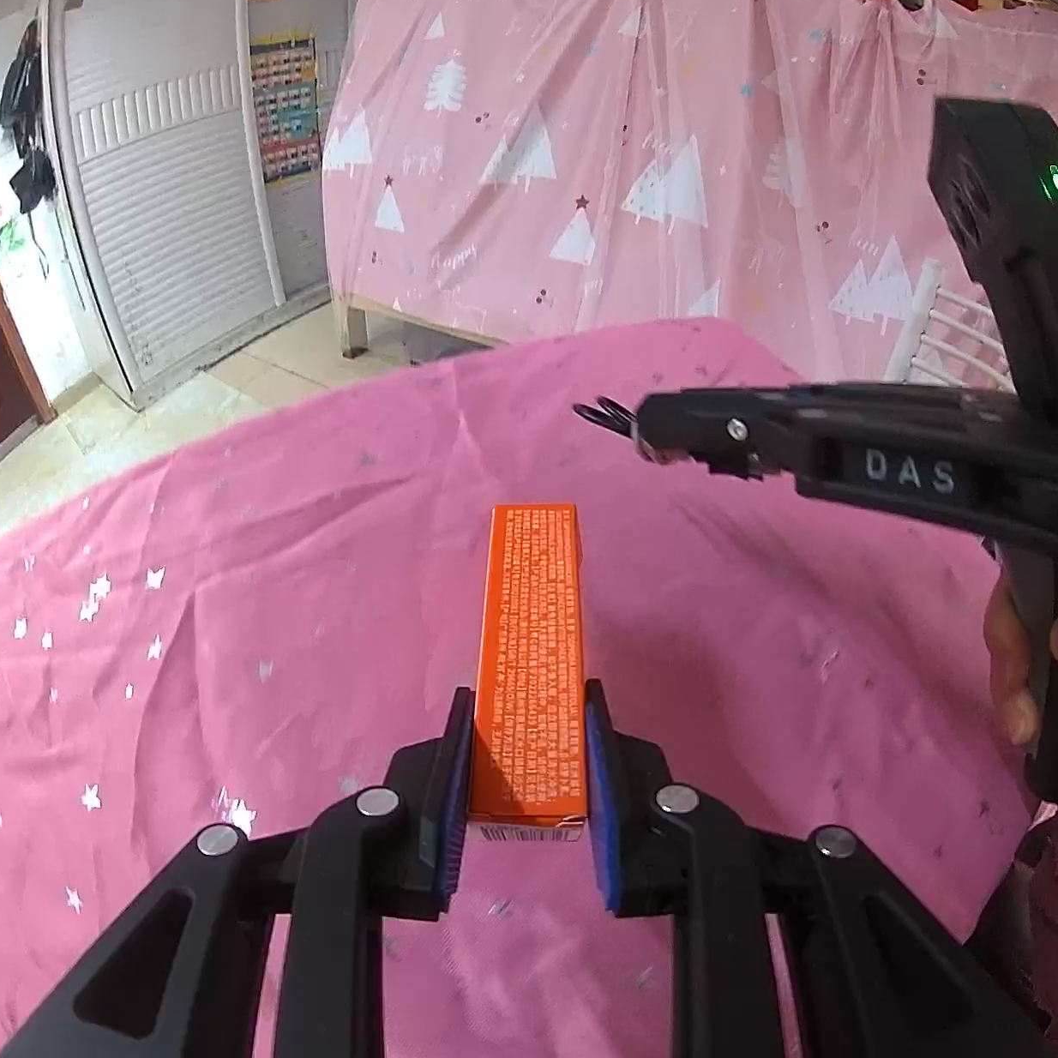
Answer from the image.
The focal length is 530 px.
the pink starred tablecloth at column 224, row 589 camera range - 19.2 cm
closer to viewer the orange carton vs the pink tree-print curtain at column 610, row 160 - the orange carton
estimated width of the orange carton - 2.3 cm
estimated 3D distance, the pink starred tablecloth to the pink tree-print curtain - 121.9 cm
